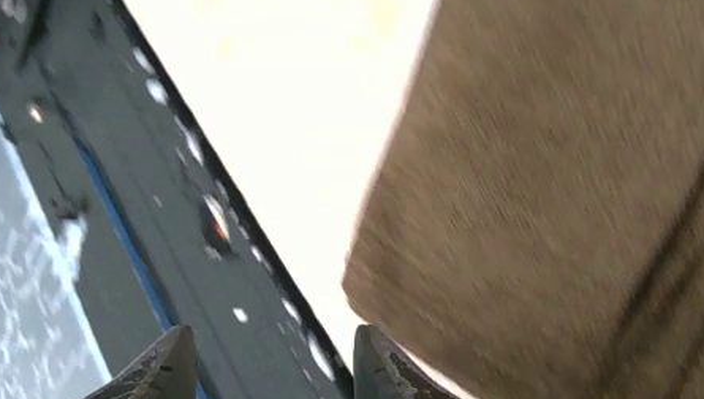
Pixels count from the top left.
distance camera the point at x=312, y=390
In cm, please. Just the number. 21.4
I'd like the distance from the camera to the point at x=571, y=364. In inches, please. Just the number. 5.9
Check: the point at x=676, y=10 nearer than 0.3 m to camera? Yes
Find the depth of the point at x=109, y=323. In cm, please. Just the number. 29.4
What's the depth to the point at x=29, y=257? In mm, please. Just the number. 353
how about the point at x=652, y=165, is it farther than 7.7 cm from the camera Yes
